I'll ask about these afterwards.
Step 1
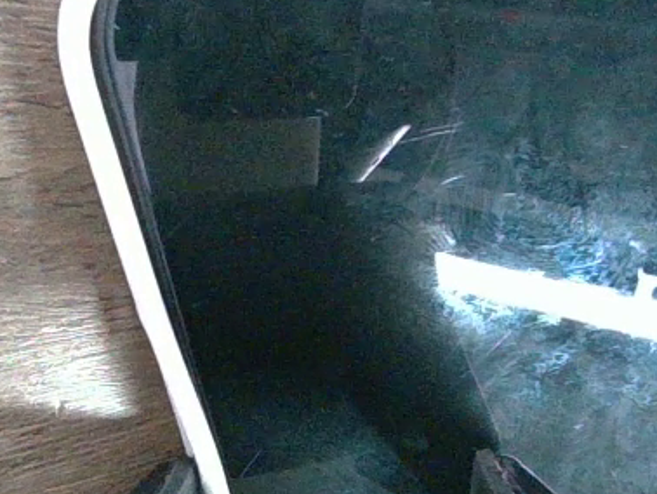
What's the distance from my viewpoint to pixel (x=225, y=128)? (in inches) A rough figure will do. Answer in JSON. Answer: {"value_in": 3}
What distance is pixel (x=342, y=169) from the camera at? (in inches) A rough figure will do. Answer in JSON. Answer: {"value_in": 3}
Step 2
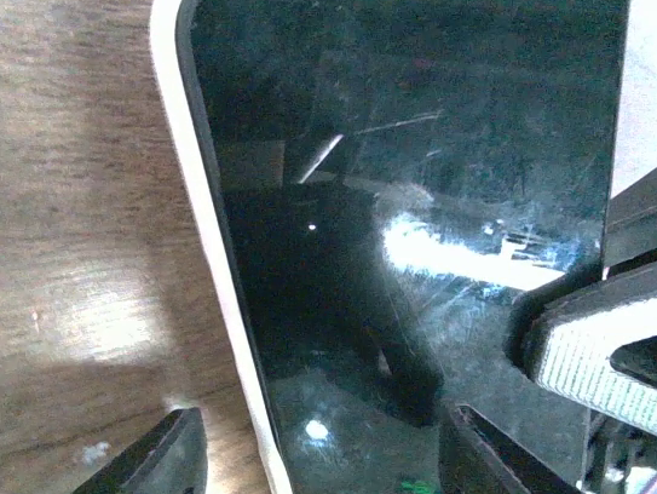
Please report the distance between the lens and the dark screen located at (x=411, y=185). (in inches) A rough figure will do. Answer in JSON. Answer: {"value_in": 3}
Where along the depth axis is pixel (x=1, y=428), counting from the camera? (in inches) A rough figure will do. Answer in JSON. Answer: {"value_in": 3}
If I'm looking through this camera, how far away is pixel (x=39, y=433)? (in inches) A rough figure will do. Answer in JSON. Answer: {"value_in": 3}
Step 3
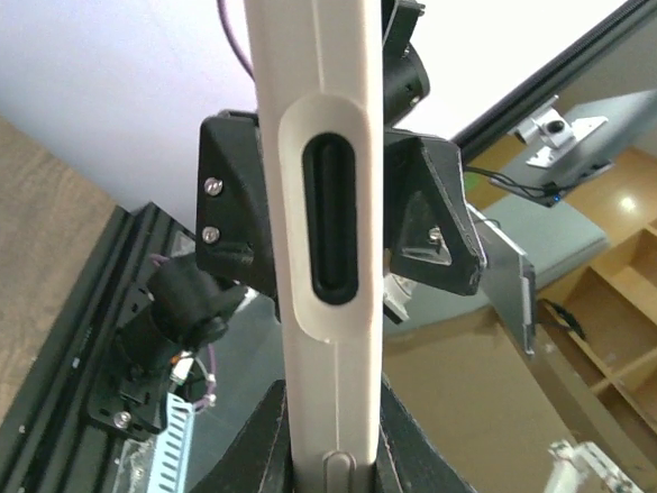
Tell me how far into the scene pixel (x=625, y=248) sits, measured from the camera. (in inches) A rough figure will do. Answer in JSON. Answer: {"value_in": 138}
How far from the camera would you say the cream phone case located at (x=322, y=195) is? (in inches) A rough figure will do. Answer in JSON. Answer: {"value_in": 2}
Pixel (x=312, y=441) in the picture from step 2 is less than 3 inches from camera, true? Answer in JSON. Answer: {"value": false}
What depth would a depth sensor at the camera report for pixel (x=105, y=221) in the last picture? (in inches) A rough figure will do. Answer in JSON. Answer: {"value_in": 24}
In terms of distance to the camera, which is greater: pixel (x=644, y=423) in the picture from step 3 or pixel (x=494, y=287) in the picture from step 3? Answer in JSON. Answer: {"value": "pixel (x=644, y=423) in the picture from step 3"}
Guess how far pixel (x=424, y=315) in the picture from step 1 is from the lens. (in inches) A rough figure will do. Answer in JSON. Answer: {"value_in": 4}
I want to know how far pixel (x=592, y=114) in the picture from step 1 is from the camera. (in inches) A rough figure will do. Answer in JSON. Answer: {"value_in": 4}
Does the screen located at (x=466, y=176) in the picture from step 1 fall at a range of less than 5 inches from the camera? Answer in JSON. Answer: {"value": true}
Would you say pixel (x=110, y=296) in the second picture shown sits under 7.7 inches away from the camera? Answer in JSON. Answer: {"value": true}
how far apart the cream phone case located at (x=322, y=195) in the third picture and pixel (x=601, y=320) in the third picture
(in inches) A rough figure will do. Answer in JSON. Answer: {"value_in": 160}
